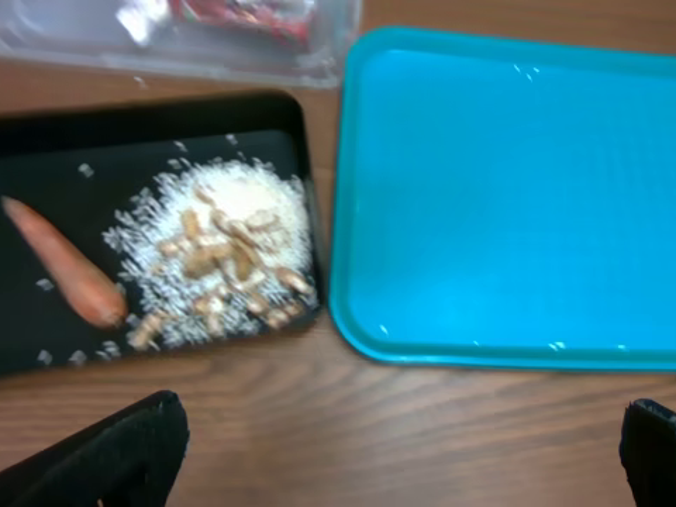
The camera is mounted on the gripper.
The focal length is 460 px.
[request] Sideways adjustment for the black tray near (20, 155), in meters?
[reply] 0.295 meters left
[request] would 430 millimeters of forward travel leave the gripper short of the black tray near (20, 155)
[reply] no
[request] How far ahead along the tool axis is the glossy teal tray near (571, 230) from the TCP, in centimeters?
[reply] 28.5 centimeters
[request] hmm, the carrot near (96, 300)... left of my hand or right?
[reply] left
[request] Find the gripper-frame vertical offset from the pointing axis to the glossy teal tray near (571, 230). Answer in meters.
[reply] 0.079 meters down
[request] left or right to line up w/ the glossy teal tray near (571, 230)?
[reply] right
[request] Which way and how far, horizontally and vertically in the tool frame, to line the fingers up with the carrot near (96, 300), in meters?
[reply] 0.201 meters left, 0.084 meters down
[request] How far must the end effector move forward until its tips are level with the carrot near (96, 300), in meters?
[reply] 0.181 meters
